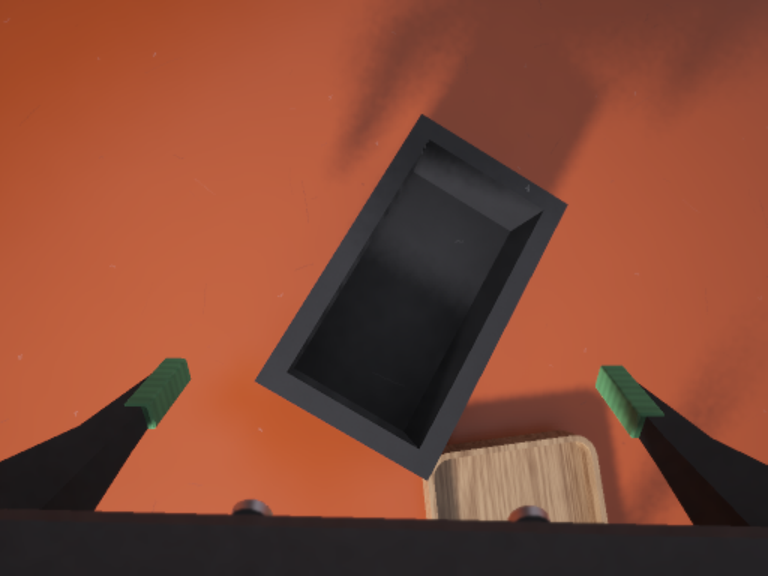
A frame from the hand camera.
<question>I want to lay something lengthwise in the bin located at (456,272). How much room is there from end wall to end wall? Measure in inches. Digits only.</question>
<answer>4</answer>
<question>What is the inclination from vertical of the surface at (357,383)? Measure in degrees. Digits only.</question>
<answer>90</answer>
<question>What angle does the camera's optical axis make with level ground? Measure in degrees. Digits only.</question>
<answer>79</answer>
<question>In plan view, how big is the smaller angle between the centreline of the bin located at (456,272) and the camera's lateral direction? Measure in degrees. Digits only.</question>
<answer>60</answer>
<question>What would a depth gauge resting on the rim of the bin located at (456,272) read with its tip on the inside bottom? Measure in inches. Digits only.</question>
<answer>1</answer>
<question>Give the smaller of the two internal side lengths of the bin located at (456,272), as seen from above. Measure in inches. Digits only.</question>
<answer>2</answer>
